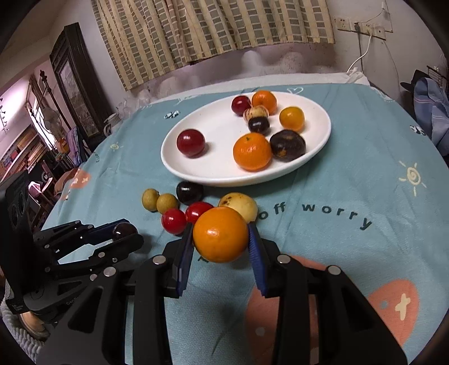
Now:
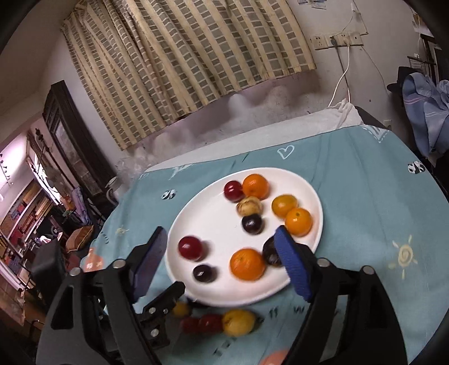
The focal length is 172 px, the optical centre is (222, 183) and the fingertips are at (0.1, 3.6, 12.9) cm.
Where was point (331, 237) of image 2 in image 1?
[339, 146]
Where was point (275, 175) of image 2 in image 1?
[284, 99]
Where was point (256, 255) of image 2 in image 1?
[263, 140]
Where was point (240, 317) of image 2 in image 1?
[242, 197]
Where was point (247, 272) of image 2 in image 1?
[252, 156]
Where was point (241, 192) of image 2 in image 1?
[249, 106]
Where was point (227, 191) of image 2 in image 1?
[235, 104]
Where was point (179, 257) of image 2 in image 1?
[177, 151]
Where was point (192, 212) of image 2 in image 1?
[197, 118]
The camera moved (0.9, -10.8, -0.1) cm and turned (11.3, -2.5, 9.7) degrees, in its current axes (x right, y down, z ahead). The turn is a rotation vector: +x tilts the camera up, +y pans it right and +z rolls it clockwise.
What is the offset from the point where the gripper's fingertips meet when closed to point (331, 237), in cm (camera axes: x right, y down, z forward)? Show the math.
In image 1: (339, 146)
Lens distortion: too large to triangulate
Estimated depth ≈ 18.6 cm
Right of the camera ≈ 14.4 cm
Down from the camera ≈ 7.1 cm
From the fingertips = (right, down, depth) - fingertips = (14.4, 7.1, 18.6) - (0.1, 3.6, 12.9) = (14.3, 3.5, 5.7) cm
If I closed now, would that point be between the fingertips? no
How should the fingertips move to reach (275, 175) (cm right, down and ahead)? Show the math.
In image 1: (284, 99)
Lens distortion: too large to triangulate
Estimated depth ≈ 30.4 cm
Right of the camera ≈ 9.6 cm
Down from the camera ≈ -1.3 cm
From the fingertips = (right, down, depth) - fingertips = (9.6, -1.3, 30.4) - (0.1, 3.6, 12.9) = (9.5, -4.9, 17.5) cm
If I closed now, would that point be between the fingertips? no
